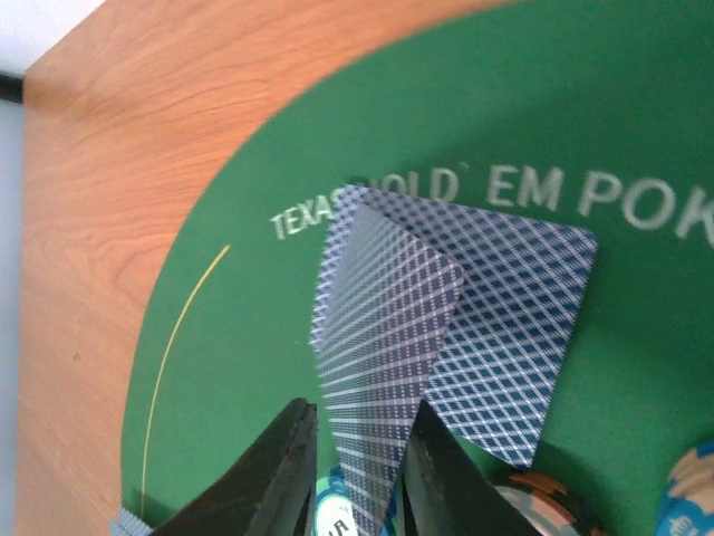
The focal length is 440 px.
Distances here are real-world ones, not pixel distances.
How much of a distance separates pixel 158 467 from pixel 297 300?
0.173 m

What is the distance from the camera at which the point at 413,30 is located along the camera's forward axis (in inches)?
5.50

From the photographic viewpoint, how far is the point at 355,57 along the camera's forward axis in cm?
15.6

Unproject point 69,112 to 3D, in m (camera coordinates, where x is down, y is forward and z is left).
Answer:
(-0.140, 0.392, 0.261)

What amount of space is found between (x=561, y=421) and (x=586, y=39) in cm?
9.3

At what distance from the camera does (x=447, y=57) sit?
0.129m

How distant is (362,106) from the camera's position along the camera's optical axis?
0.500 ft

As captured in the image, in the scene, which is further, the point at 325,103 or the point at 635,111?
the point at 325,103

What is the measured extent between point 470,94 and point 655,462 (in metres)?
0.103

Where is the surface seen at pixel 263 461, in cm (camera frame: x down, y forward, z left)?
(2.8, 6.3, 1.4)

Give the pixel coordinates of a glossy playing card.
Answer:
[385, 369]

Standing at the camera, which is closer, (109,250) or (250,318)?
(250,318)

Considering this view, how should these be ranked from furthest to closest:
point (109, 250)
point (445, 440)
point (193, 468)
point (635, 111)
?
point (109, 250)
point (193, 468)
point (635, 111)
point (445, 440)

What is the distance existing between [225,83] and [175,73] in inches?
2.31

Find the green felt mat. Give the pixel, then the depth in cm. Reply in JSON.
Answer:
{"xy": [223, 380], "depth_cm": 21.6}

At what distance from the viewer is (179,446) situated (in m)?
0.249

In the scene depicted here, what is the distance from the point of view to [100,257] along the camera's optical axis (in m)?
0.340

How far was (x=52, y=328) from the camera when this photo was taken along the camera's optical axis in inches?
17.32

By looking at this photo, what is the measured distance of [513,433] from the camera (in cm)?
11.4
